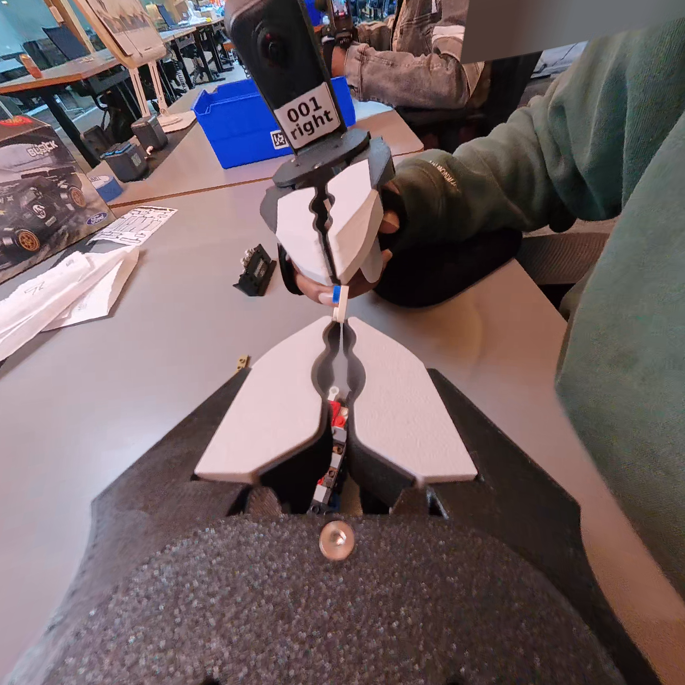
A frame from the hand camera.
[INFO] nearer of the black lego sub-assembly at (255, 272) and the sticker sheet at (133, 226): black lego sub-assembly
[INFO] farther of the grey table at (167, 333) and the spot at pixel (52, 72): spot at pixel (52, 72)
[INFO] depth of the spot at pixel (413, 665) (meters): 0.037
[INFO] distance between the grey table at (167, 333) and the sticker sheet at (133, 226) (meters): 0.284
[INFO] measured depth of the spot at pixel (184, 31) (meters): 3.847
[INFO] deeper object, the spot at pixel (31, 614) vs the spot at pixel (14, 302): spot at pixel (14, 302)
